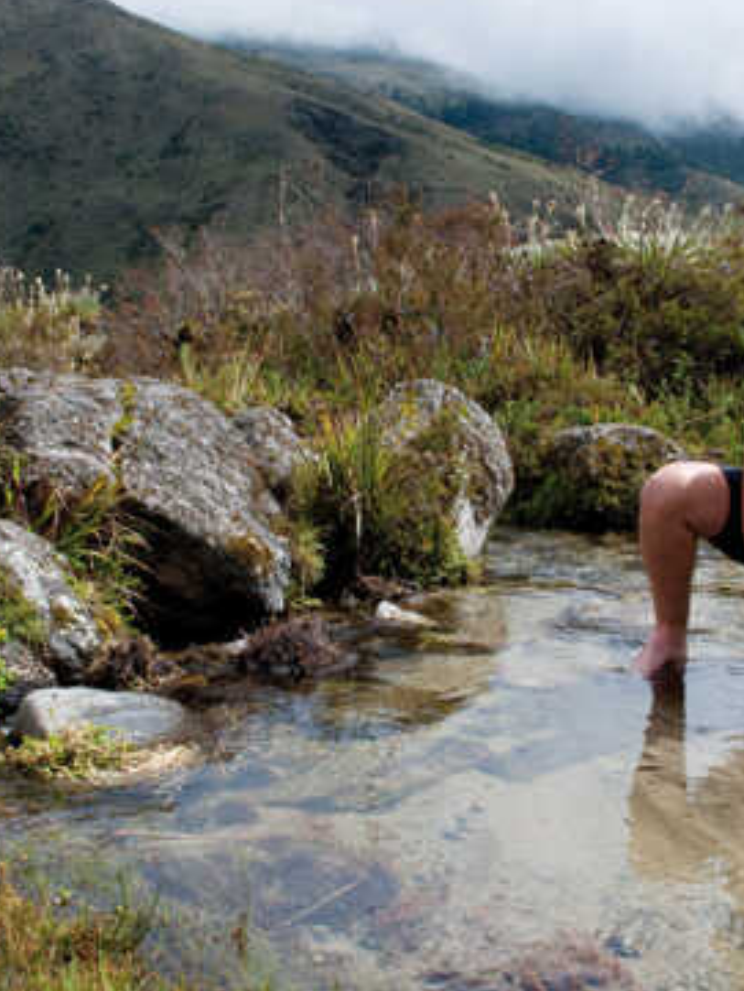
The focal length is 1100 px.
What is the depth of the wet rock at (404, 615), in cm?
599.2
